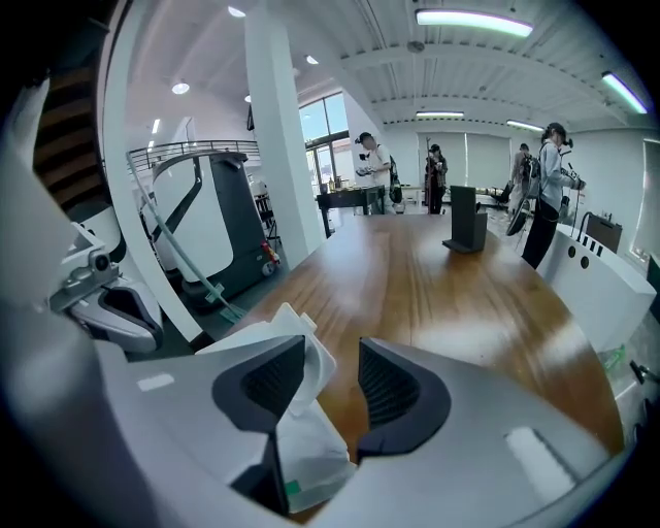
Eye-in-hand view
### How do the point at (263, 267) and the point at (343, 274) compare, which is closer to the camera?
point at (343, 274)

### How far does the point at (257, 270) lie from the point of view of this shot, in cm? Leave out the unit.
116.0

### Depth to the point at (290, 233), please. (Unit: cm) Leave out the unit.
107.5

### Would you say the point at (435, 278) sits under 14cm away from the camera? True or false?
False.

